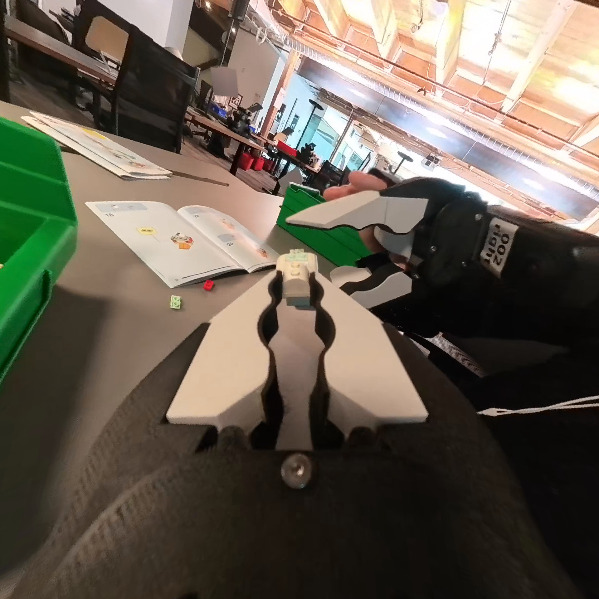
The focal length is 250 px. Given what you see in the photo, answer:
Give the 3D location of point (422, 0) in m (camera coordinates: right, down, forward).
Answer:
(1.816, -4.422, 3.717)

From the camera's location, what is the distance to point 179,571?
3.8cm

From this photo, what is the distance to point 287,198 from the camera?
0.594 meters

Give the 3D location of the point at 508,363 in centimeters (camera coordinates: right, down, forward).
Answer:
(35.0, 10.7, 42.0)

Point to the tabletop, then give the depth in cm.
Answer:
[123,291], 22.6 cm

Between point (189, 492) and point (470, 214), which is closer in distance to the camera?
point (189, 492)

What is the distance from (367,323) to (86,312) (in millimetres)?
212

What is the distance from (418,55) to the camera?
4954mm

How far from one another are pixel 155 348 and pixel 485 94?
699.7cm

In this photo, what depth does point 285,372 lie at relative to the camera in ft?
0.802

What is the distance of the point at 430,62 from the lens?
4927 mm

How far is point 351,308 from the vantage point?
0.339ft

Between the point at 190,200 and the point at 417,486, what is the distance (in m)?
0.539

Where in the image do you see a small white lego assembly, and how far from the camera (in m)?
[296,279], 0.139 m

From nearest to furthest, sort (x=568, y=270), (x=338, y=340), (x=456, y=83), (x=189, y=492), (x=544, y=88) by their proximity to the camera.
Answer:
(x=189, y=492), (x=338, y=340), (x=568, y=270), (x=544, y=88), (x=456, y=83)

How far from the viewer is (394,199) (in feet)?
0.567

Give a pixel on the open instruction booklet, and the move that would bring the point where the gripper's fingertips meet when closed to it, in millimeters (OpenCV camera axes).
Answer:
(181, 241), offset (-152, -59, 171)

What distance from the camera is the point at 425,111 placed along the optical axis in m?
4.998

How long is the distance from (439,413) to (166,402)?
2.81 inches

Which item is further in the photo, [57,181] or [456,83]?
[456,83]
